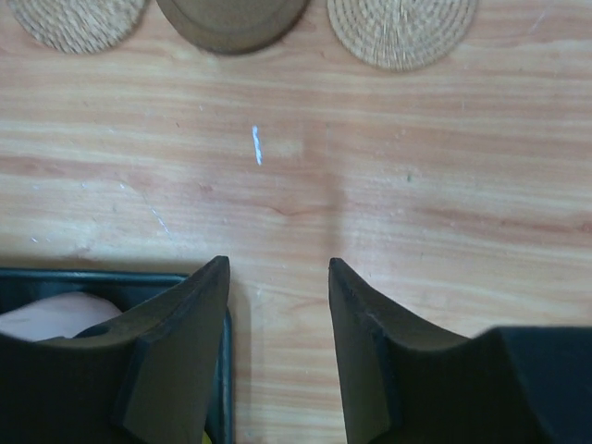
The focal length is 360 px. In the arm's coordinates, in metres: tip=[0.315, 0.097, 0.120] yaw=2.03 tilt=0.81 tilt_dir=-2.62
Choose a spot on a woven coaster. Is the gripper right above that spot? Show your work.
Woven coaster: at (393, 34)
Going straight down, the gripper lands at: (294, 238)
Offset right in the picture ≈ 0.065 m
Offset up in the picture ≈ 0.136 m
Picture right, in the arm's axes = (cos(yaw), sin(yaw)) = (cos(2.03), sin(2.03)) = (-0.443, 0.896)
Picture up, in the arm's axes = (-sin(yaw), cos(yaw)) = (-0.896, -0.443)
Move = offset right × picture right + offset up × picture up = 0.065 × (-0.443, 0.896) + 0.136 × (-0.896, -0.443) = (-0.151, -0.002) m
New position = tip + move = (0.315, 0.097) + (-0.151, -0.002) = (0.164, 0.095) m
Length of the move = √((-0.151)² + (-0.002)²) = 0.151 m
Lined up (within 0.02 m)? 0.151 ≥ 0.02, so no
